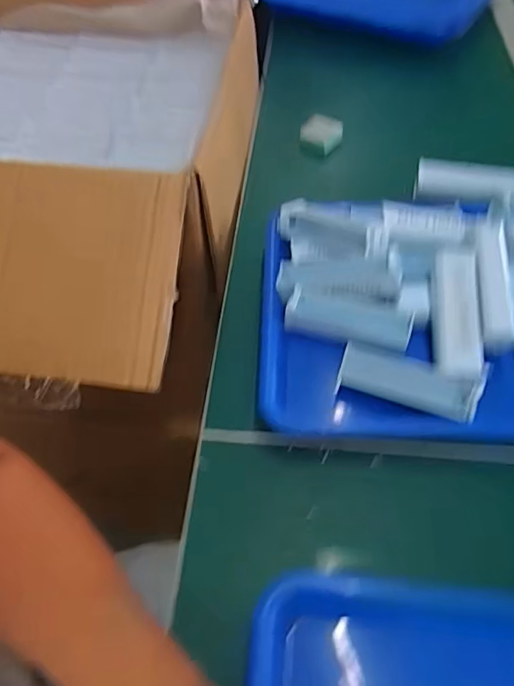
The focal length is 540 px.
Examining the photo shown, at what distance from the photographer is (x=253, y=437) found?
15.98 inches

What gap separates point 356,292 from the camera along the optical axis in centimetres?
44.2

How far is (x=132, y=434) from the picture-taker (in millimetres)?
759

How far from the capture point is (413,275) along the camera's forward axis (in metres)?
0.459

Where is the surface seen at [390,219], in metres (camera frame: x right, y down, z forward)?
(0.118, -0.109, 0.477)

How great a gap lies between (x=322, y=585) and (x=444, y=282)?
25.8cm

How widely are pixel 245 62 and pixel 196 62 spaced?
0.239ft

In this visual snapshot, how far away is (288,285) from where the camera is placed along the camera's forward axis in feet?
1.494

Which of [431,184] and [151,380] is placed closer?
[151,380]

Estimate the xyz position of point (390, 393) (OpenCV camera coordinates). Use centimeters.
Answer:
(10.0, 3.7, 40.3)

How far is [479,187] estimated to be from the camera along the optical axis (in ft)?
1.805

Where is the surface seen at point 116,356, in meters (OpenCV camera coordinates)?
(-0.108, 0.011, 0.414)

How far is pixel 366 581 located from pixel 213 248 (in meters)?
0.323

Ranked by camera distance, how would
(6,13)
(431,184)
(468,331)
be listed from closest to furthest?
(468,331), (431,184), (6,13)

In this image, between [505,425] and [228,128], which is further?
[228,128]

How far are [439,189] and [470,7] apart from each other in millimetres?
498

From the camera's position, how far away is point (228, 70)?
1.944 ft

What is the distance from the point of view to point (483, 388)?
15.39 inches

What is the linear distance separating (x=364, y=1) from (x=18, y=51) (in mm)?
531

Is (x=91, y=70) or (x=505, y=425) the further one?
(x=91, y=70)

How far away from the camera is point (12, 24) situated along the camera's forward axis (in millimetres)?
713

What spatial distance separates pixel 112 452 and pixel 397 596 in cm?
53.1

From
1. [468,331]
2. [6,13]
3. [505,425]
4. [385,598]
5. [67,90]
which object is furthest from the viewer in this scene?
[6,13]
